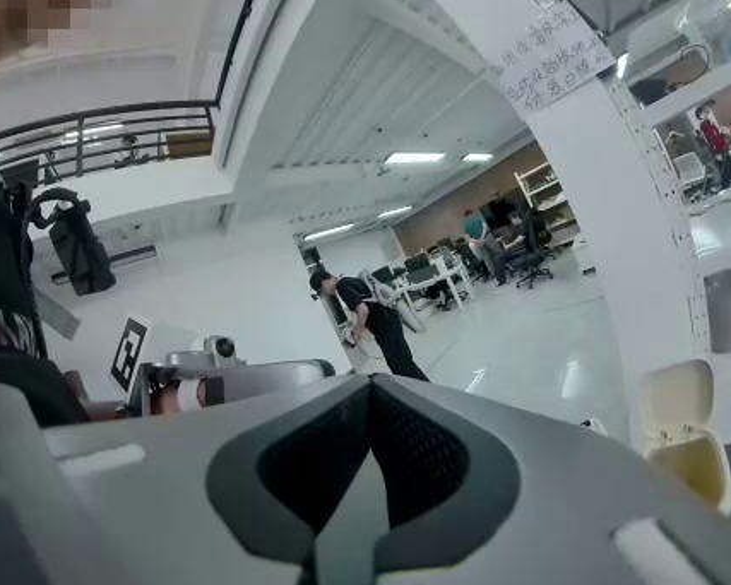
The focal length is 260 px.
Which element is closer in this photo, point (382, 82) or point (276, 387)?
point (276, 387)

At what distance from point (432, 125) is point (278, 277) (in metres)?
3.107

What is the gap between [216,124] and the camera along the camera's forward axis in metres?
2.386

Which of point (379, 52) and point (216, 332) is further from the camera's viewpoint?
point (216, 332)

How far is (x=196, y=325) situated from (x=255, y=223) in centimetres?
171.1

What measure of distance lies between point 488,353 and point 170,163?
12.799ft

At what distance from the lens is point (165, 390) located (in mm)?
189

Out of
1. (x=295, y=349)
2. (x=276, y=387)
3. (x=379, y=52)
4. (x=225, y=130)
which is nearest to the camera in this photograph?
(x=276, y=387)

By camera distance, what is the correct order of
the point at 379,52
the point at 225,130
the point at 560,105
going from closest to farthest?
the point at 560,105, the point at 379,52, the point at 225,130

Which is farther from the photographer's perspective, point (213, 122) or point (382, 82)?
point (213, 122)

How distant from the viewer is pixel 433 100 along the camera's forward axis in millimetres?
2395

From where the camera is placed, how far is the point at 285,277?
149.48 inches

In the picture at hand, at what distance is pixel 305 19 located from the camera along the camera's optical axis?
85.6 centimetres

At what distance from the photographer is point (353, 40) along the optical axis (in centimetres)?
128.9

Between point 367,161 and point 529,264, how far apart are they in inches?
130.13

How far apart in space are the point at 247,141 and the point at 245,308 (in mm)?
2263

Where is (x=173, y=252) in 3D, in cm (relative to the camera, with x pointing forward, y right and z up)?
(287.3, -247.1, 45.0)

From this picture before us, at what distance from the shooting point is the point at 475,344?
3.176 metres

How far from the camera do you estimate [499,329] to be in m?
3.207

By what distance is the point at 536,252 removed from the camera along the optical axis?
12.880 ft

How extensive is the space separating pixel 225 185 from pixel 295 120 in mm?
931

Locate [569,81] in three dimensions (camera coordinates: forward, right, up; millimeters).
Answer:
(392, 500, 499)

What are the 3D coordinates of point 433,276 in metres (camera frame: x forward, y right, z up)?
(4.548, 1.236, 0.281)
